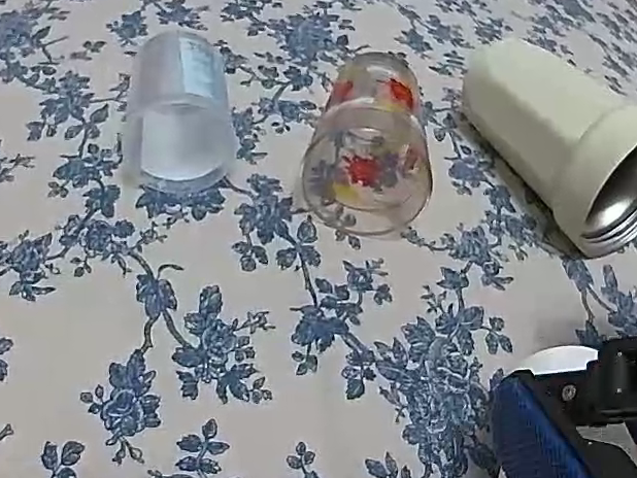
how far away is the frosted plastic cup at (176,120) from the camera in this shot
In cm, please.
~32.8 cm.
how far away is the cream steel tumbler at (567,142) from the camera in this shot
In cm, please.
~30.9 cm.
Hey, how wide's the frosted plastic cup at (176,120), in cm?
~5.2 cm.
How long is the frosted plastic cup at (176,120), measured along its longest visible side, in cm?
~9.2 cm.
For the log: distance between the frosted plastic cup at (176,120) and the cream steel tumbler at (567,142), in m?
~0.211 m.
